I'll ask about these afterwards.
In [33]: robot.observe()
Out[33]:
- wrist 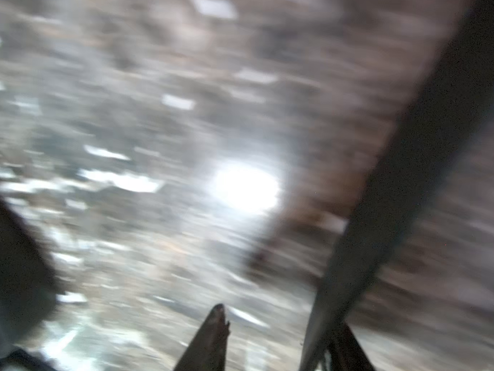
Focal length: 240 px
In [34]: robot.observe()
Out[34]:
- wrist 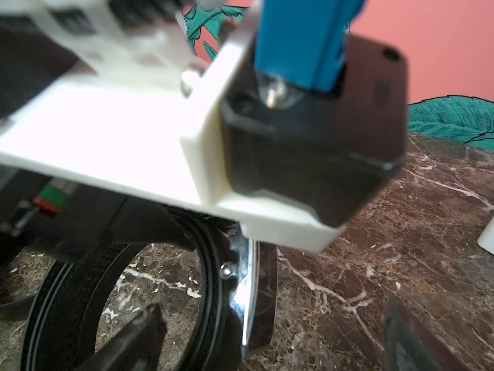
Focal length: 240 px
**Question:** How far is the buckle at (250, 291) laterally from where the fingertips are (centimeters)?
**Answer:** Left: 0.9 cm.

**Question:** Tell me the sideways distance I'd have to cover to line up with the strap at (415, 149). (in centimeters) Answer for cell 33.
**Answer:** Right: 3.7 cm.

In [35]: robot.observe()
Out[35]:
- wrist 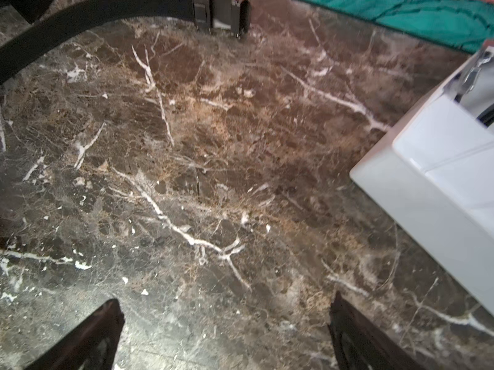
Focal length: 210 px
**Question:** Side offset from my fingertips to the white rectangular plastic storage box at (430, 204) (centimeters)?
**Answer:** Right: 19.5 cm.

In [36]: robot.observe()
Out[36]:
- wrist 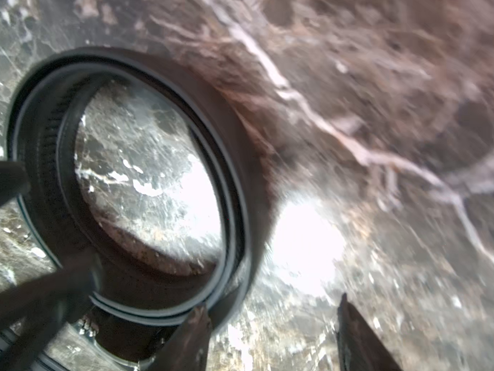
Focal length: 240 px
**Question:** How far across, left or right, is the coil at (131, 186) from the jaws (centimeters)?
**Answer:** Left: 9.7 cm.

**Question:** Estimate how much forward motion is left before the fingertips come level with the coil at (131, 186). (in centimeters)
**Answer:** ~8.2 cm.

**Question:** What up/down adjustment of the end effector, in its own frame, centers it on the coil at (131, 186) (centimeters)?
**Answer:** Up: 0.8 cm.

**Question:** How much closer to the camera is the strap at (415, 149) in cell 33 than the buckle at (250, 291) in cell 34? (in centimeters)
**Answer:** 3.6 cm.

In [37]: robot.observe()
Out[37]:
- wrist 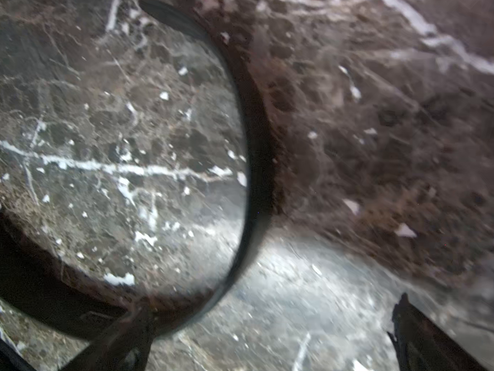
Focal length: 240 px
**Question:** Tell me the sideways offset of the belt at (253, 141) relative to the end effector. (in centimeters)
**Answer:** Left: 1.0 cm.

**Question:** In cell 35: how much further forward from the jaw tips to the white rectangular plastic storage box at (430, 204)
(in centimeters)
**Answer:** ~10.9 cm.

